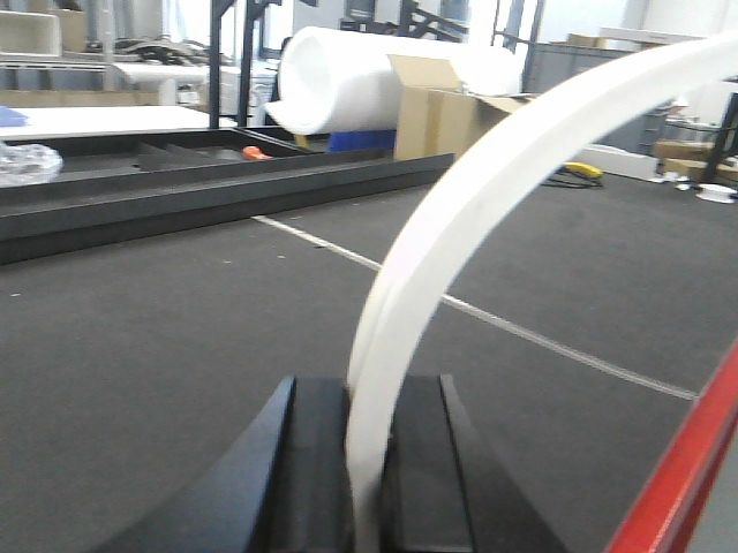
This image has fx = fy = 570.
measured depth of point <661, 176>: 84.0 inches
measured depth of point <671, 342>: 34.7 inches
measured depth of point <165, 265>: 38.7 inches
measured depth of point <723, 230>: 59.0 inches
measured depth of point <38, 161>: 41.0 inches
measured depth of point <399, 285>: 3.7 inches
